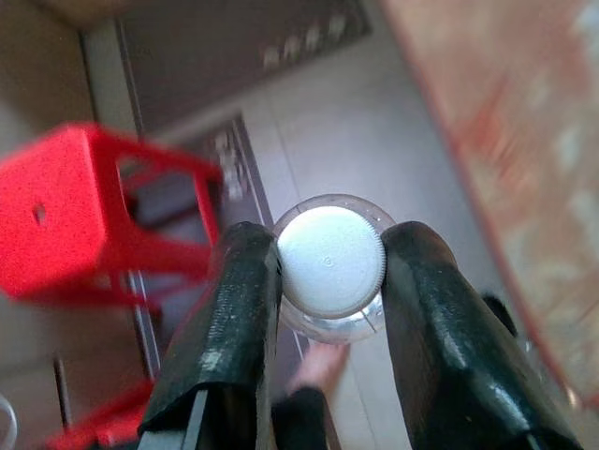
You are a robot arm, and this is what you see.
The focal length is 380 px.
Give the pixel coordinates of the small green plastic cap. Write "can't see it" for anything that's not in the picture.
can't see it
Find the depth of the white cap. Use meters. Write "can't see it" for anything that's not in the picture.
0.095 metres
